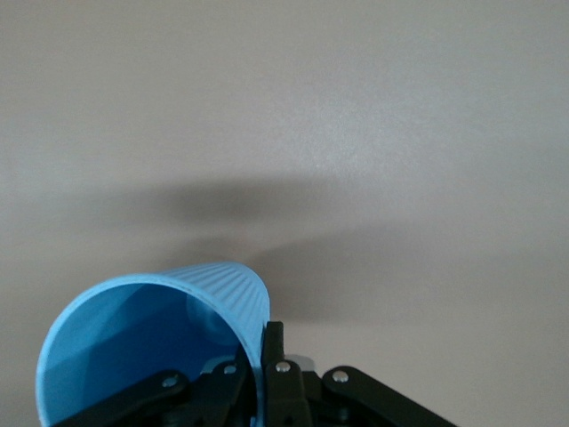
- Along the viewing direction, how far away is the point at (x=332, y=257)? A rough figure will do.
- 26 centimeters.
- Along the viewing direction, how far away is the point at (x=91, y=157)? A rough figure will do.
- 25 centimeters.
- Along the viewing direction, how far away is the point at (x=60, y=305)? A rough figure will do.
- 27 centimeters.
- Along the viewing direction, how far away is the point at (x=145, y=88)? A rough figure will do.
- 24 centimeters.
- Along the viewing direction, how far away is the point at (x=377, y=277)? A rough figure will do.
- 26 centimeters.
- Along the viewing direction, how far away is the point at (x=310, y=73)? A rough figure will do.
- 24 centimeters.
